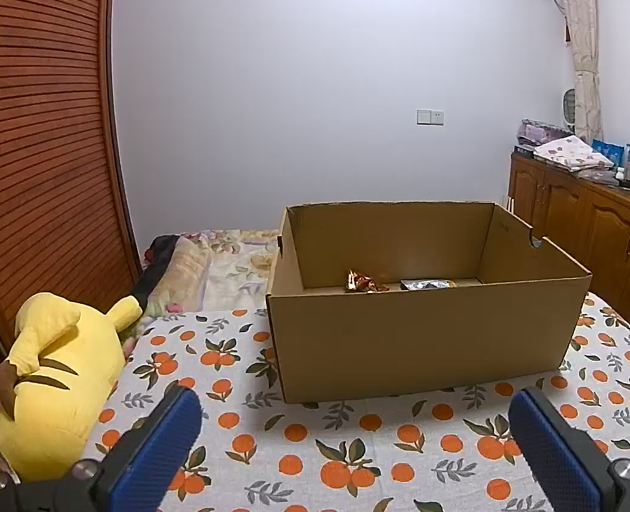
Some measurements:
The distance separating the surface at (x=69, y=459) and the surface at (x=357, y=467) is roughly 40.9 cm.
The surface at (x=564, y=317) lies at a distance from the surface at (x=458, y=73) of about 208.8 cm.
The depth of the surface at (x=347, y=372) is 31.7 cm.
